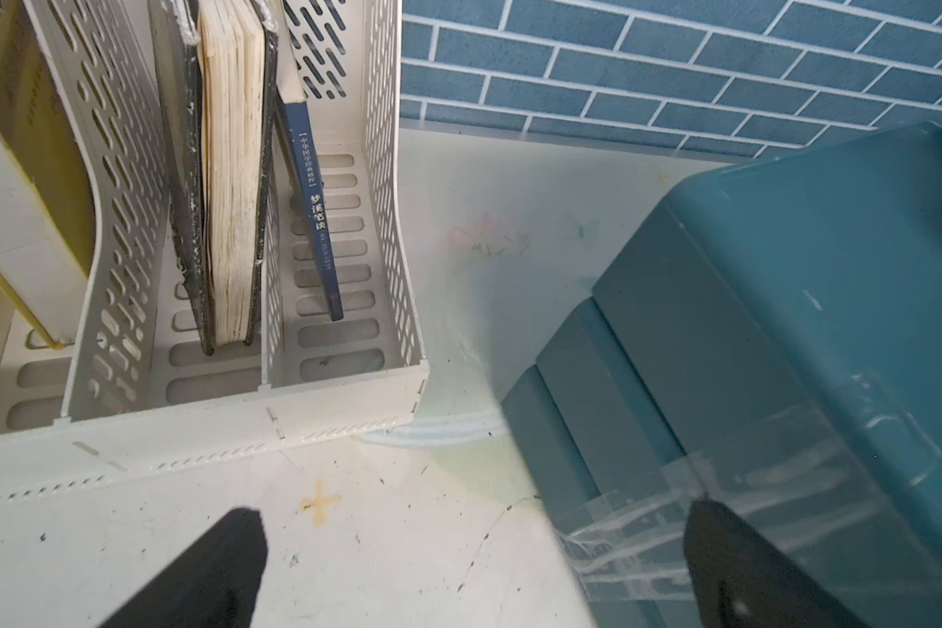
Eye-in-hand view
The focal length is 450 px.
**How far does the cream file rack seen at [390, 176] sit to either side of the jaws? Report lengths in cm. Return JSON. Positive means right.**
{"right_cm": -5.8}

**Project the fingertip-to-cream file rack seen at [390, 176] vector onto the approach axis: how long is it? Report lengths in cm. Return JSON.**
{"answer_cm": 22.8}

